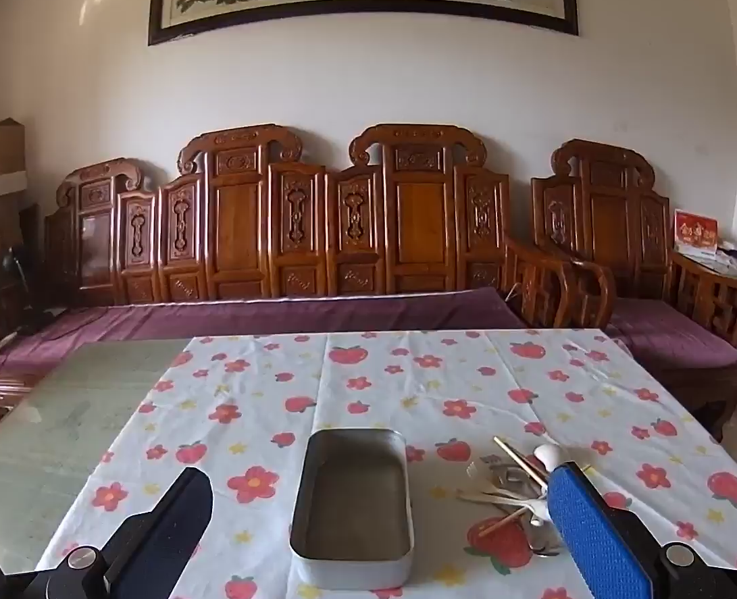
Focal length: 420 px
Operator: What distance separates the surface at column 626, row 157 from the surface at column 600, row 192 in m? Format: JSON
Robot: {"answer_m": 0.23}
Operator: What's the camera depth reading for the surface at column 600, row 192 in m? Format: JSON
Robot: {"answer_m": 1.52}
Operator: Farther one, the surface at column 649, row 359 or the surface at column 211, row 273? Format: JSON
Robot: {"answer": "surface at column 211, row 273"}
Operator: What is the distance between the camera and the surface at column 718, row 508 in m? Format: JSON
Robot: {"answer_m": 0.36}
